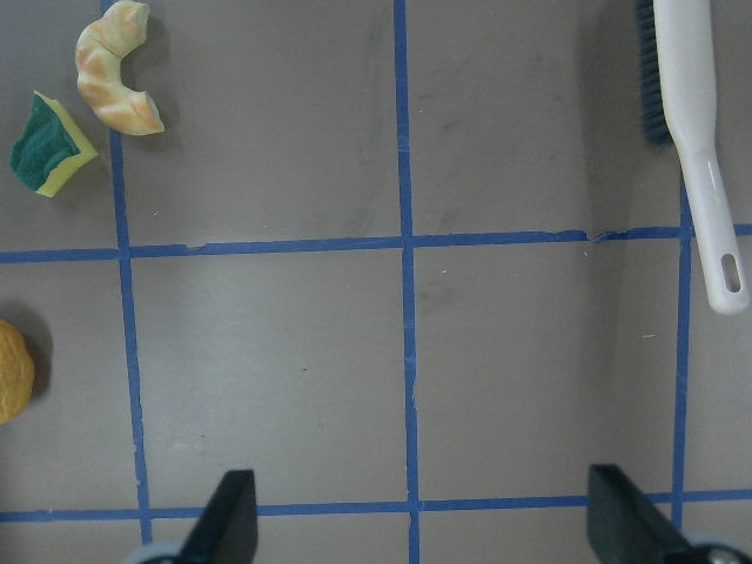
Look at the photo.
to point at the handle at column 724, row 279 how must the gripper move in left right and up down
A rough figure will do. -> I'd say 233 mm to the right and 39 mm up.
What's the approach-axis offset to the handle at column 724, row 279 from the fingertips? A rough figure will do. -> 229 mm or so.
